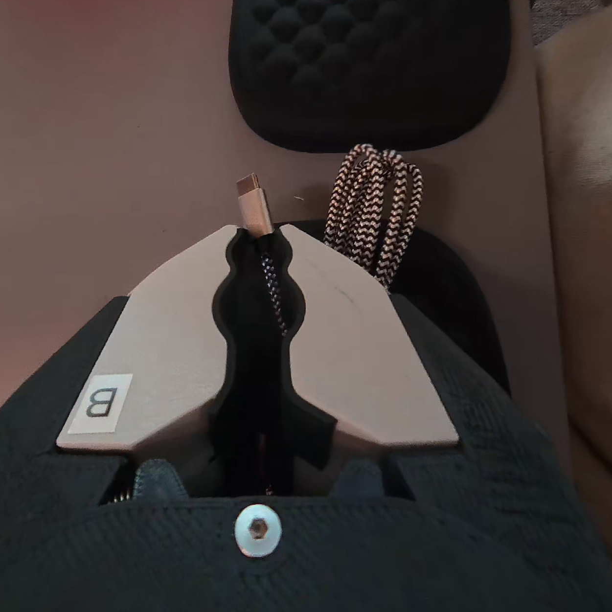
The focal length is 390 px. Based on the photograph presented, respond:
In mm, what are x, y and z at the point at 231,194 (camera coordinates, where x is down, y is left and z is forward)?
(-53, 36, 176)

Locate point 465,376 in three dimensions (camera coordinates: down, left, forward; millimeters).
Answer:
(12, -29, 80)

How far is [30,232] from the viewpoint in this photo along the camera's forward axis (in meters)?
0.178

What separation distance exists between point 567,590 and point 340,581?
28 millimetres

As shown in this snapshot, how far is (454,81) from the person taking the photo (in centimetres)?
16.5

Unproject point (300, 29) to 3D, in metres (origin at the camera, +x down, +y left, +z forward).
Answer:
(-0.128, 0.003, 0.167)

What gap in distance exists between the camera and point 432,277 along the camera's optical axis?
0.483 feet

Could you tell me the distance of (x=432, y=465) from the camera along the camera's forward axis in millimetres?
66

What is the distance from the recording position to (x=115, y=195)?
17.9 cm

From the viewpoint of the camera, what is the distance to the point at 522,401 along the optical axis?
158 mm

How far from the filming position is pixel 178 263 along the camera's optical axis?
102mm

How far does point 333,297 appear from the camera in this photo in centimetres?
9.5

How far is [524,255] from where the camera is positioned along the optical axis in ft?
0.545
